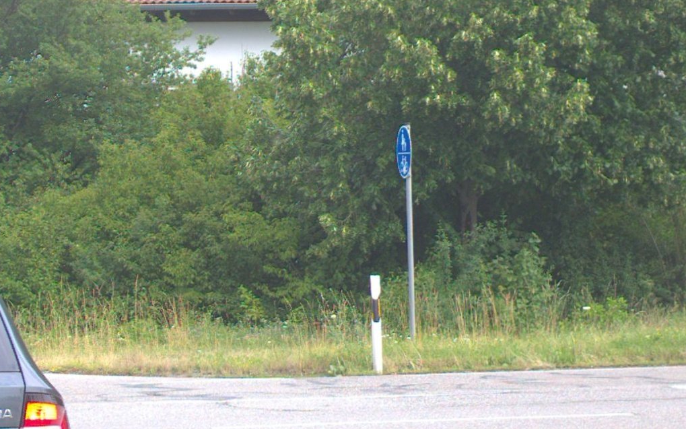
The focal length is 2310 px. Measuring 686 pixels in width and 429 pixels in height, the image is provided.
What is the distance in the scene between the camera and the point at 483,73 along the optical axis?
107ft

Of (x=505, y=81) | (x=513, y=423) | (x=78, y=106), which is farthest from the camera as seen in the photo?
(x=78, y=106)

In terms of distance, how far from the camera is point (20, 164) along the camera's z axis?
38185 mm

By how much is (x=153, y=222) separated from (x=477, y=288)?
5.82 meters

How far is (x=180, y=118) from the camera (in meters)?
40.4

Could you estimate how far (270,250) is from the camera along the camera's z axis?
3433 centimetres

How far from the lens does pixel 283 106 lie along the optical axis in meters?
38.9

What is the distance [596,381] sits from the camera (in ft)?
70.9

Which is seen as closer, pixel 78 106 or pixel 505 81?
pixel 505 81

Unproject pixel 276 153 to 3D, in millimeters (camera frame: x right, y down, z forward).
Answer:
(-946, -870, 32895)

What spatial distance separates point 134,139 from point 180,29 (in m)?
2.18

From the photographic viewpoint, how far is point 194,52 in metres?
40.9

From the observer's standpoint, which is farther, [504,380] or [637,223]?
[637,223]

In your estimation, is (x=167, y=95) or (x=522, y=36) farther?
(x=167, y=95)

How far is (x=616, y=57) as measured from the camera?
32271mm

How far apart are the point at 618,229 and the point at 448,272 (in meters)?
6.57

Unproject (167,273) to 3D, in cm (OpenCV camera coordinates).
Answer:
(-265, 88, 3479)

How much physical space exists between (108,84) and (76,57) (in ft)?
3.97

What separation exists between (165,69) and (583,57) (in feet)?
35.0

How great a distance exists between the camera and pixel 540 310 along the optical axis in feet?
106

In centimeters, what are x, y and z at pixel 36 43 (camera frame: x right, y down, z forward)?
(-522, -288, 3901)

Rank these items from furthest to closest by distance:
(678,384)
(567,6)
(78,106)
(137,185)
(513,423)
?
(78,106), (137,185), (567,6), (678,384), (513,423)

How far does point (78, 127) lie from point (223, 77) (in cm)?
281
